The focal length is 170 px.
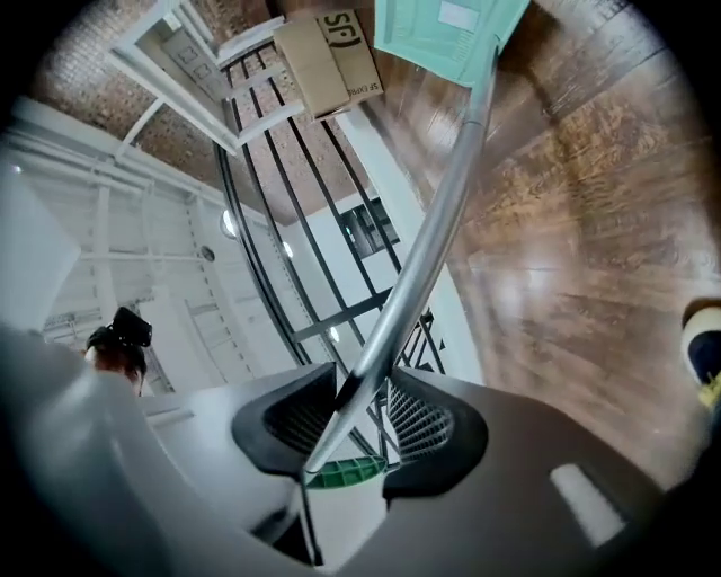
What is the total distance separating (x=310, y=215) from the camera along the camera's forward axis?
5.90m

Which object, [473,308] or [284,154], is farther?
[284,154]

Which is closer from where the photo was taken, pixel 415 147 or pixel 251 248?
pixel 415 147

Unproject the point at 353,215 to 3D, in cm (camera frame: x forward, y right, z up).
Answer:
(607.8, -28.8, 262.4)

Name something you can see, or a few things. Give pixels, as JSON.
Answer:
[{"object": "dustpan handle", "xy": [434, 224]}]

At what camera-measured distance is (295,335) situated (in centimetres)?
93.2

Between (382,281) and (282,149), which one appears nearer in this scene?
(282,149)

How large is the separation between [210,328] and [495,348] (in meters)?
3.54

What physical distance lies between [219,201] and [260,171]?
1126 millimetres

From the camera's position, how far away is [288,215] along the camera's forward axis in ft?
18.07

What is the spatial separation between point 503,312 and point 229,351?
3604 millimetres

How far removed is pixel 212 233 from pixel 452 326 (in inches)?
175.83

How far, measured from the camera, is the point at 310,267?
6027 mm

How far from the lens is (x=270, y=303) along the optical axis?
902 mm

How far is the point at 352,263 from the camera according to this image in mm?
6040

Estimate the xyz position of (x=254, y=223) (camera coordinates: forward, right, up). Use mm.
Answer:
(4694, -3359, 1972)

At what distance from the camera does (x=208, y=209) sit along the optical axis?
2.94 metres

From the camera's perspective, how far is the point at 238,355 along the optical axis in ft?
8.64
